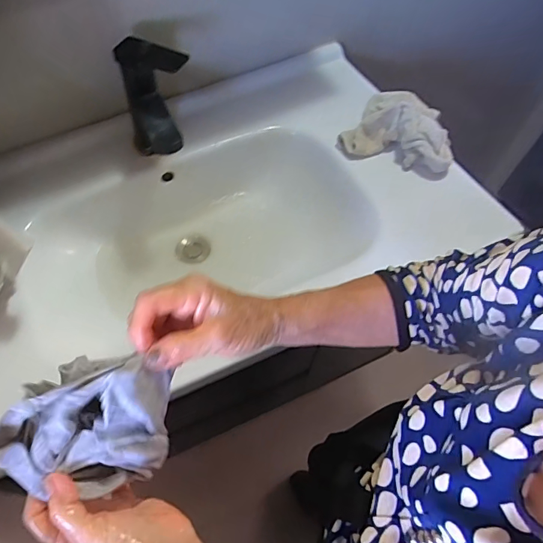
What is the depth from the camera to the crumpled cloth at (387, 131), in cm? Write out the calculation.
Edges: (337, 137), (449, 137)
Actual size across the line of sight ~ 17.2 cm
Size in pixels = 449 - 337 = 112 px
Focal length ~ 420 px
Distance from the camera = focal length * actual size / size in pixels = 420 * 17.2 / 112 = 64.5 cm
